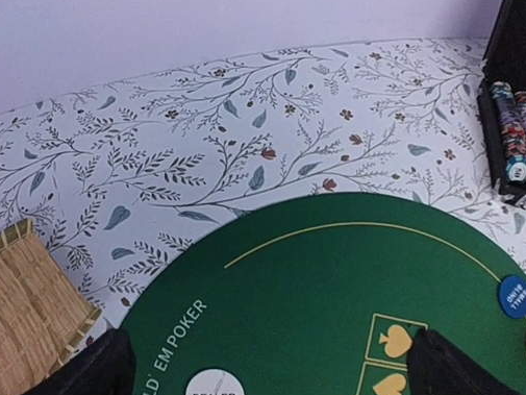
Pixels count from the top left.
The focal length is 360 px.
To blur out the part of the white floral cloth at (125, 169) for privacy, which half of the image should I blur, left or right?
Left.
Suppose the image is mirrored so that its top and bottom trade places. Is the white floral cloth at (125, 169) then on the left or right side?
Left.
